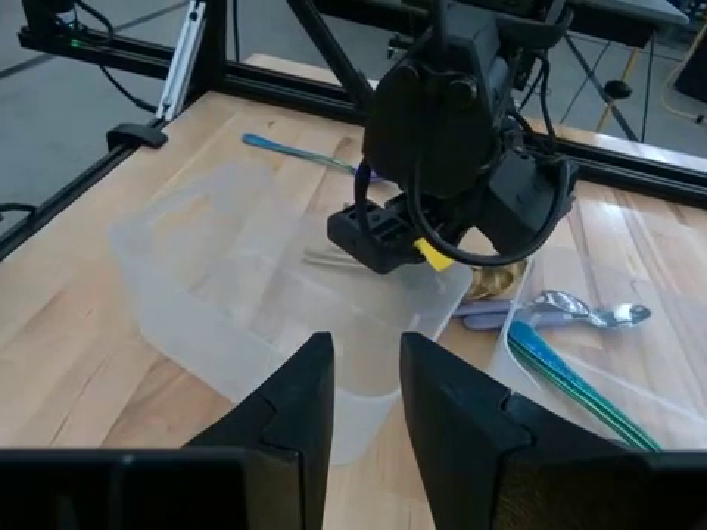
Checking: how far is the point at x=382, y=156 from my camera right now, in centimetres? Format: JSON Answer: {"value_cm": 24.0}
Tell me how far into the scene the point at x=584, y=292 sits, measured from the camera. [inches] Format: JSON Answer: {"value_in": 17.7}
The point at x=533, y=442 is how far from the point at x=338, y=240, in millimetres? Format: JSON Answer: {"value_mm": 252}
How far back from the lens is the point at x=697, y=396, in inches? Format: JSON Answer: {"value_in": 14.7}
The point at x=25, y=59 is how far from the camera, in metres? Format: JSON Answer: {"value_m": 2.522}
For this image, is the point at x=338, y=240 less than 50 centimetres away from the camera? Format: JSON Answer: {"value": true}
